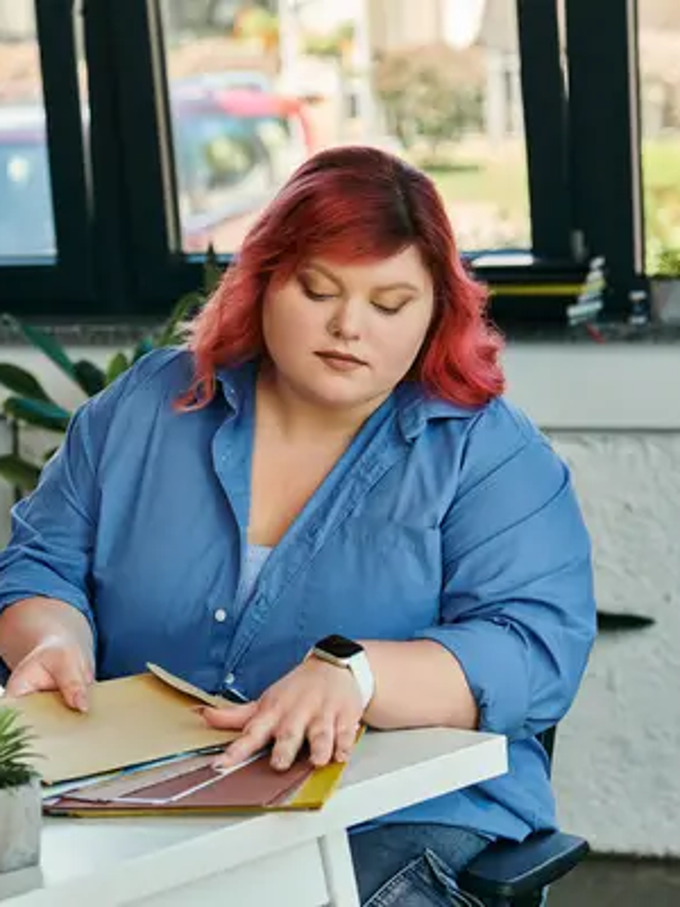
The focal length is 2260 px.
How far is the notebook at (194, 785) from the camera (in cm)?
178.9
